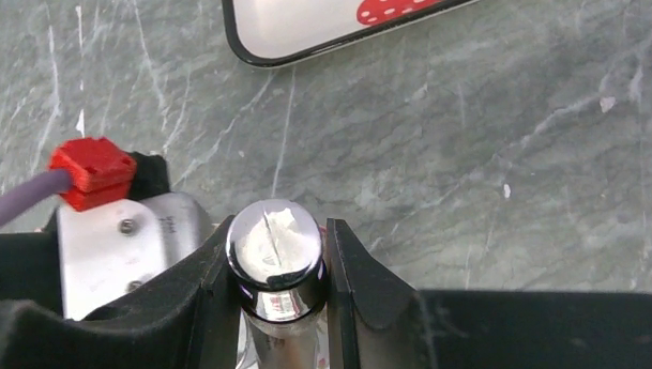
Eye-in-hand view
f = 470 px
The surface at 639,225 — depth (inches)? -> 10 in or so.
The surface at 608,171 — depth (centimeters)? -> The depth is 27 cm.
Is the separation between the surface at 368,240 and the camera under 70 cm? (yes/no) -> yes
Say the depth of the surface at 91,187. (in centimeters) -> 13 cm, roughly.
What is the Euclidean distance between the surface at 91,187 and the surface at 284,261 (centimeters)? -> It's about 7 cm.
